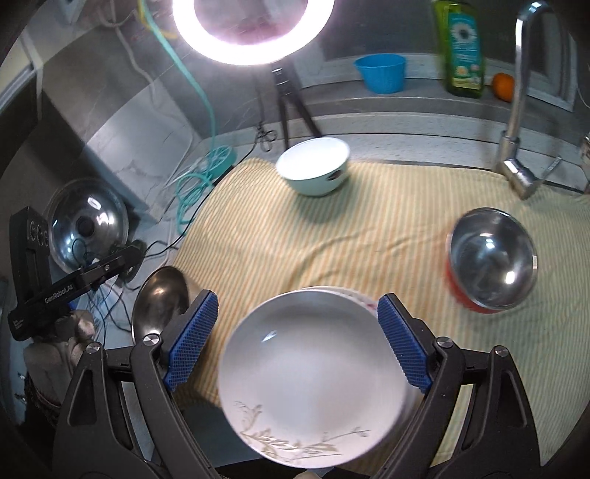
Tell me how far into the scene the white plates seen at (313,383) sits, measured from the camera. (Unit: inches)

Roughly 7.3 in

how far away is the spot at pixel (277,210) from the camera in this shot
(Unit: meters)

Roughly 0.340 m

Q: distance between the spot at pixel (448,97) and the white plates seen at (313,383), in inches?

Roughly 18.6 in

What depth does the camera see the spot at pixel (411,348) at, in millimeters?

Roughly 71 mm

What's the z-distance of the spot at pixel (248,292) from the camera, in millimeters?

Roughly 280 mm

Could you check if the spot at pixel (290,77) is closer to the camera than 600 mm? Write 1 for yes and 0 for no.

1

